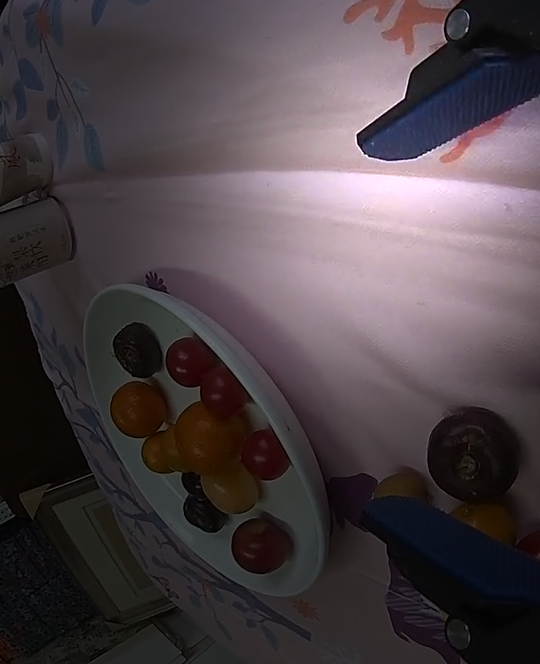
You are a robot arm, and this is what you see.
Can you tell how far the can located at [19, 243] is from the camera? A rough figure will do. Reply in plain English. Roughly 13 in.
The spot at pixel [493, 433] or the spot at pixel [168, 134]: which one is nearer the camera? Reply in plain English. Should be the spot at pixel [493, 433].
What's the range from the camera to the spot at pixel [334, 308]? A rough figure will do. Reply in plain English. Depth: 8 in.
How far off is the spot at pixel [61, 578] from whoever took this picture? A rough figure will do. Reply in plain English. About 50 in from the camera.
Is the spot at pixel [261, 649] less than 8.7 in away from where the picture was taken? No
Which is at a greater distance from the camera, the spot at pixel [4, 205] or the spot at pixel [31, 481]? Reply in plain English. Probably the spot at pixel [31, 481].
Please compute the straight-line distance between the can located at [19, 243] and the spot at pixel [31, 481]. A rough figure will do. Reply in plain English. Estimated: 40 in.
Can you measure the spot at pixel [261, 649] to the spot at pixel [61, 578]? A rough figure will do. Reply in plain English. Somewhere around 45 in.
